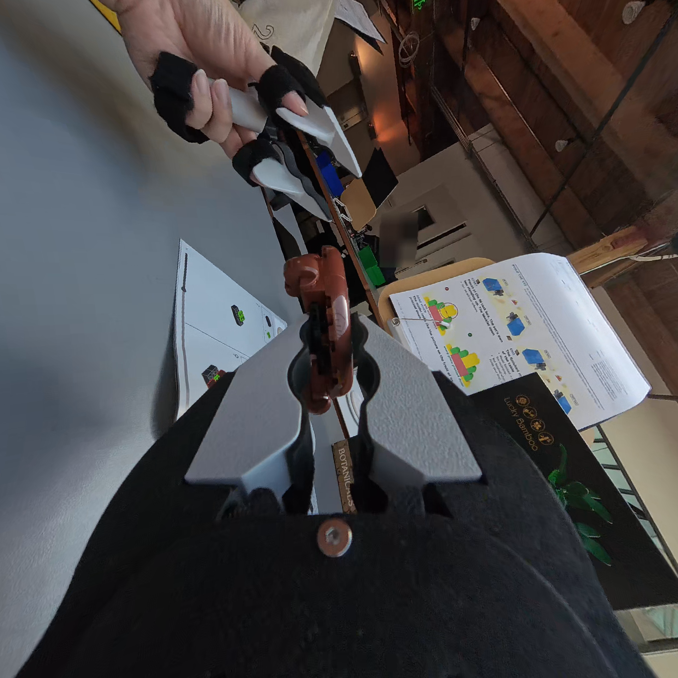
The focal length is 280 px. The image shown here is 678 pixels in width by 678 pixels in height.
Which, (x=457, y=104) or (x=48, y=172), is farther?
(x=457, y=104)

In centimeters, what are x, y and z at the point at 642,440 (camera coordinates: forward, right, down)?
(313.9, 334.6, 112.4)

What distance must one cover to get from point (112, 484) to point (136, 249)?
0.534ft

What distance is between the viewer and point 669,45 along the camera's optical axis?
214.6 cm

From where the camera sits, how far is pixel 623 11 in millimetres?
2123

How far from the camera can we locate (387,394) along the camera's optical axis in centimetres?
8.5

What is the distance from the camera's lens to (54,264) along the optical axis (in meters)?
0.16

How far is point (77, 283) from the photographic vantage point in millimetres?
163

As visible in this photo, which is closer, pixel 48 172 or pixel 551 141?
pixel 48 172

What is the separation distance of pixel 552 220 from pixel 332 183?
11.720 feet

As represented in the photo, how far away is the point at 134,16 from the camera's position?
0.18 m

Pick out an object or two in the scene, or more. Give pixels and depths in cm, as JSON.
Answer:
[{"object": "lego assembly", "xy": [325, 330], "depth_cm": 12.7}, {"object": "printed sheet", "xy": [513, 337], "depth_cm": 45.1}]

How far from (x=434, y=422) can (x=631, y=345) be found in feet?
15.42

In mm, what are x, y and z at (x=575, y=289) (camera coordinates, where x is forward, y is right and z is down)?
(521, 433, -91)

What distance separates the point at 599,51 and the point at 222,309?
429.4cm

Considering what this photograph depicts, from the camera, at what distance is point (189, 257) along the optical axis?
0.878 feet

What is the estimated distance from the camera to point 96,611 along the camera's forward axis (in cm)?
4.5

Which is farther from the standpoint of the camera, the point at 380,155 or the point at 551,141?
the point at 551,141
